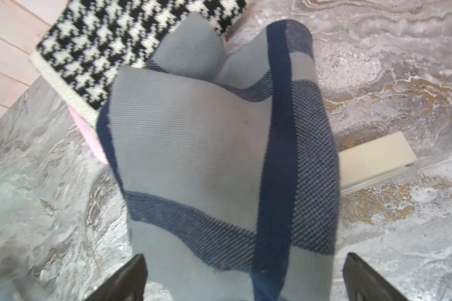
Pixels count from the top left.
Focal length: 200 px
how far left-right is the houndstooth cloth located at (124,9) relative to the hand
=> 14.0 cm to the left
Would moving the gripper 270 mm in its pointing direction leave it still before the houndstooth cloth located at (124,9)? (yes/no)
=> no
